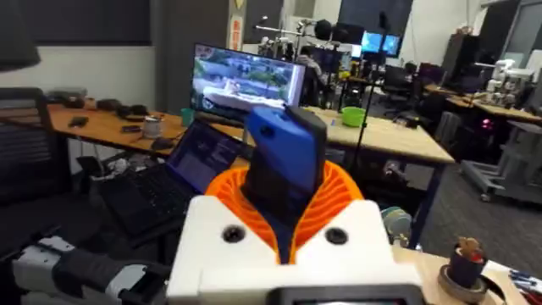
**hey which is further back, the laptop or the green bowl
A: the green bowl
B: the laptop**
A

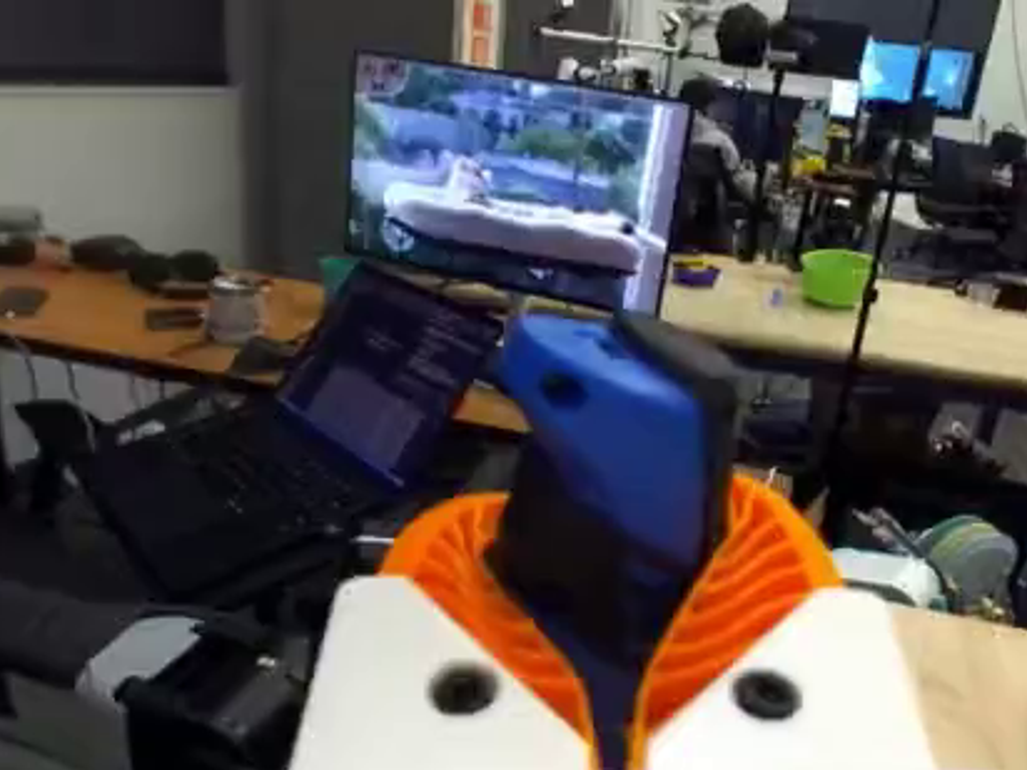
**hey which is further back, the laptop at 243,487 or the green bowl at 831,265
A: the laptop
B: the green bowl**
B

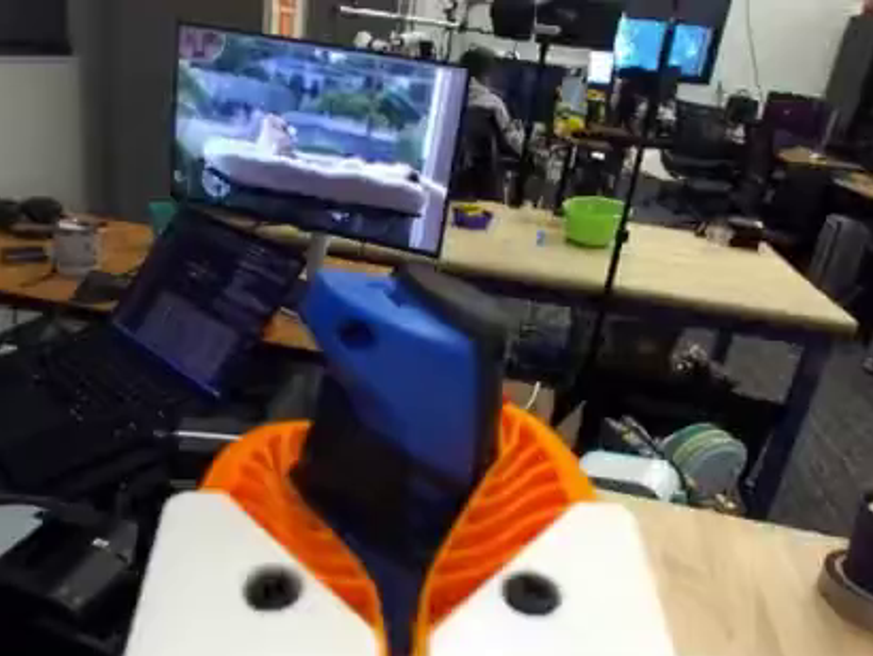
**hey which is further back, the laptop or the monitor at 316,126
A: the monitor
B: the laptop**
A

